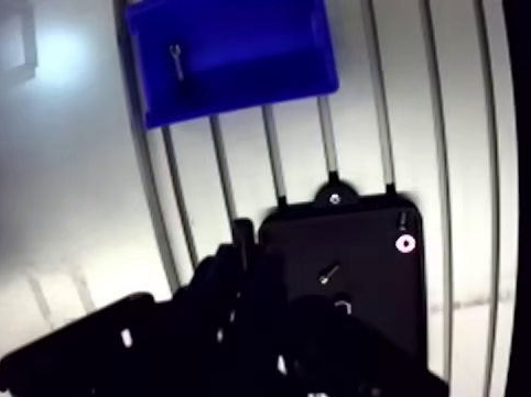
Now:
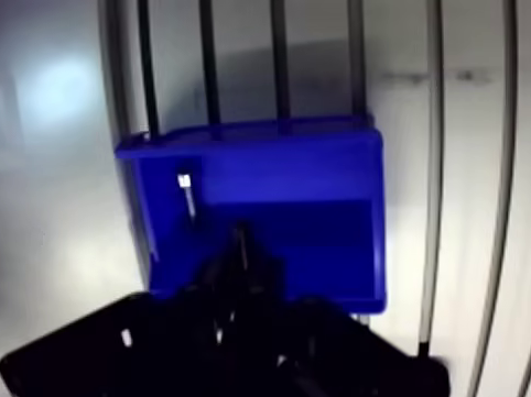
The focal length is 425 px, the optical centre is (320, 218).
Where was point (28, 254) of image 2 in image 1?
[30, 159]
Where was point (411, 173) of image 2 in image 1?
[351, 20]
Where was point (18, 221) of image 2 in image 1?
[24, 129]
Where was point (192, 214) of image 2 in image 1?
[180, 77]
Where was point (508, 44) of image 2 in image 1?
out of view
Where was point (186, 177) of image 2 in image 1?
[176, 47]
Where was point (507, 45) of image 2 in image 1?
out of view
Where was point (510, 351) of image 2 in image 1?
[471, 179]
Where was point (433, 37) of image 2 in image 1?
out of view
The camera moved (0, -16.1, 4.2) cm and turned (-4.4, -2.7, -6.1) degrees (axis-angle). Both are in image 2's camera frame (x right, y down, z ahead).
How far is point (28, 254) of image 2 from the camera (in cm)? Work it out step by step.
In image 1: (30, 159)
Lens distortion: too large to triangulate
Depth: about 34.2 cm
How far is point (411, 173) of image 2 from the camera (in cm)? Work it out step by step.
In image 1: (351, 20)
Lens distortion: too large to triangulate
Depth: about 27.5 cm
